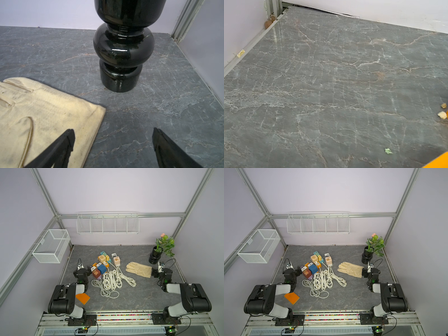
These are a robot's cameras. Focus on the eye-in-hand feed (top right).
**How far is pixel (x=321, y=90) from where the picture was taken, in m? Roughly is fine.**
About 0.28 metres

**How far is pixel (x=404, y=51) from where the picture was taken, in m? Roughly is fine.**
About 0.36 metres

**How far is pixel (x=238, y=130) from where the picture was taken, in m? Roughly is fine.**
About 0.22 metres

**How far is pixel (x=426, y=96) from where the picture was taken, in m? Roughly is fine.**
About 0.29 metres

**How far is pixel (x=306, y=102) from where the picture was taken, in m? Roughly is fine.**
About 0.26 metres

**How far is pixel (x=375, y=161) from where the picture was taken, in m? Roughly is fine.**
About 0.21 metres

